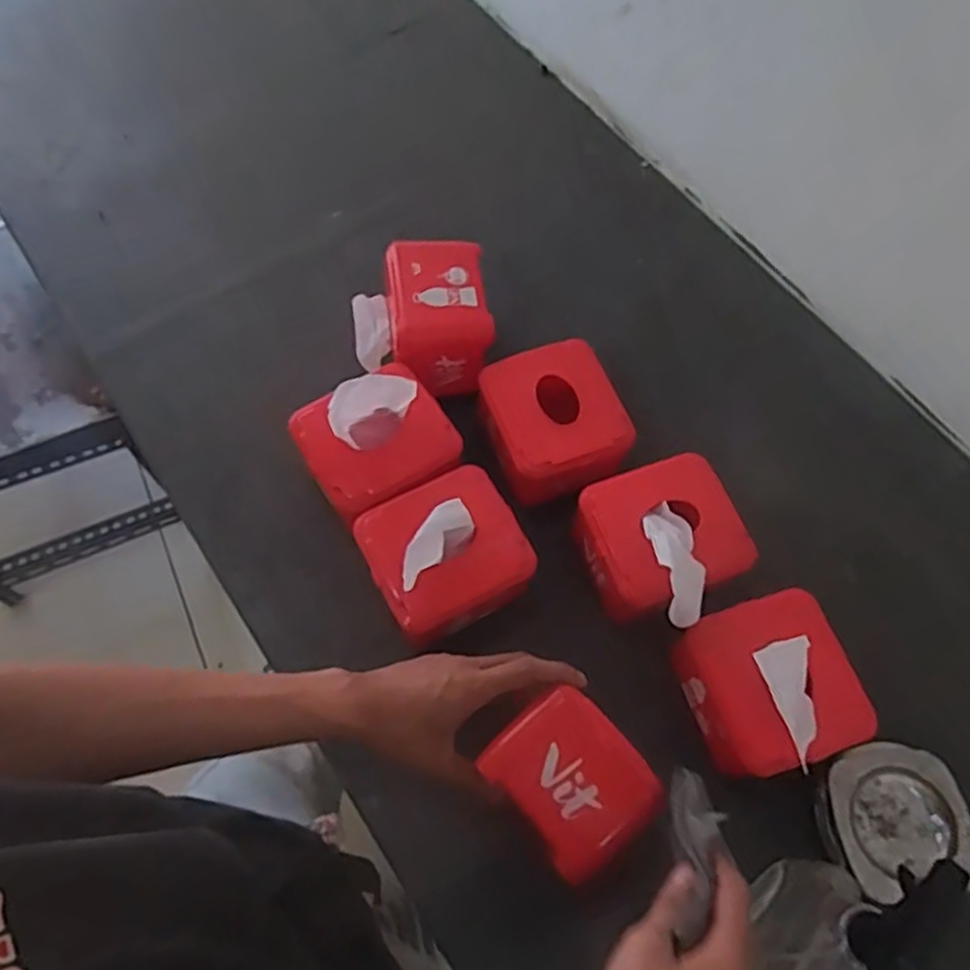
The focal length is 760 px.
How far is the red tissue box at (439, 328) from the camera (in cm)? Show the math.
Edges: (433, 240), (447, 397)
Actual size ≈ 15.7 cm
Apparent size = √((447 - 433)² + (397 - 240)²) = 158 px
Depth = focal length · actual size / apparent size = 760 · 15.7 / 158 = 75.5 cm
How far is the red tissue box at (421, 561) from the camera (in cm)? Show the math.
Edges: (377, 588), (514, 516)
Actual size ≈ 13.4 cm
Apparent size = √((514 - 377)² + (588 - 516)²) = 155 px
Depth = focal length · actual size / apparent size = 760 · 13.4 / 155 = 65.7 cm
